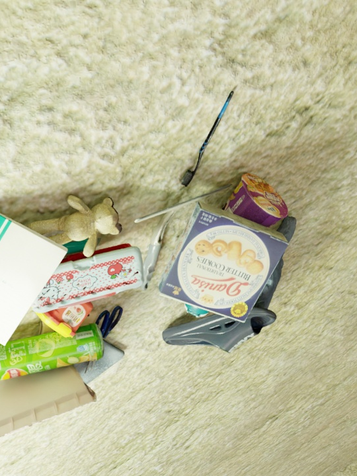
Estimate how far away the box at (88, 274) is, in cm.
102.7
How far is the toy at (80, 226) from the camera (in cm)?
99.8
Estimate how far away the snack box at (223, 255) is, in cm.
110.4
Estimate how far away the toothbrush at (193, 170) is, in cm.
103.4
